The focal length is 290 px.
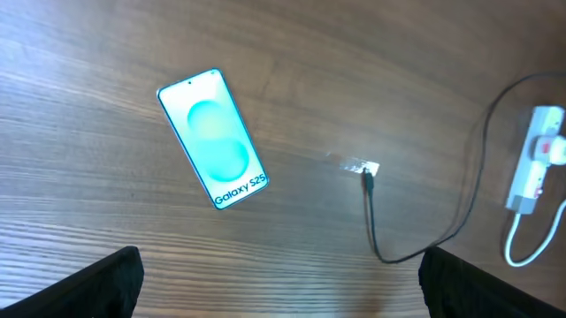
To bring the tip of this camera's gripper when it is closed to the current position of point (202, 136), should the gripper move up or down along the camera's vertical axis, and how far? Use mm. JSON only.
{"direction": "up", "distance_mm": 58}

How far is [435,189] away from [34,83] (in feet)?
1.74

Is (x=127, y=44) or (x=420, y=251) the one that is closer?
(x=127, y=44)

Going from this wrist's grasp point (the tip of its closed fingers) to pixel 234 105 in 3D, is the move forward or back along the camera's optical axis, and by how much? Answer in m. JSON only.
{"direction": "forward", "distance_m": 0.217}

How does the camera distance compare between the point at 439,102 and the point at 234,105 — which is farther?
the point at 439,102

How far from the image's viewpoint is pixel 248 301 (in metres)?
0.37

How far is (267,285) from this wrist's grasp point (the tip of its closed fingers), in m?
0.31

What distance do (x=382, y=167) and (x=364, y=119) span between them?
3.06 inches

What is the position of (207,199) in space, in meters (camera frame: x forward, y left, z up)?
(0.326, 0.087, -0.045)

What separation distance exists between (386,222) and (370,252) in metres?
0.05

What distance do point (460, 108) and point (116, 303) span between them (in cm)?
51.8

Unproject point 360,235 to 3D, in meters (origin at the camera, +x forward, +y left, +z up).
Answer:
(0.422, -0.113, -0.112)

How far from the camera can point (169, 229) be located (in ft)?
1.04

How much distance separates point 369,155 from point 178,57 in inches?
10.70

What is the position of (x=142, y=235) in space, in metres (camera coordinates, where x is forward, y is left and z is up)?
(0.306, 0.151, -0.081)

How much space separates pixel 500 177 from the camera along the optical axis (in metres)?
0.53

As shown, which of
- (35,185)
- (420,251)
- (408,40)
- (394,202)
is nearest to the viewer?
(35,185)

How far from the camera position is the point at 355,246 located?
0.42 metres

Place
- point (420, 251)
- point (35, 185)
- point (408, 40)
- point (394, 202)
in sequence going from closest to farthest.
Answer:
point (35, 185)
point (408, 40)
point (394, 202)
point (420, 251)

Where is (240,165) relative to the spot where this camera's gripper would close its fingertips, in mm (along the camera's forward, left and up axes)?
(231, 47, 27)

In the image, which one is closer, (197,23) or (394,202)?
(197,23)

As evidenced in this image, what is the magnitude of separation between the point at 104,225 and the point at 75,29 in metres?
0.19

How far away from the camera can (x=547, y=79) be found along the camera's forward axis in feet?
1.75

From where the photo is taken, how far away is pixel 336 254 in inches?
16.16

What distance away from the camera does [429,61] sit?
417 mm

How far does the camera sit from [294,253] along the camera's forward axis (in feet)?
1.26

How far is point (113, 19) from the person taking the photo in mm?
265
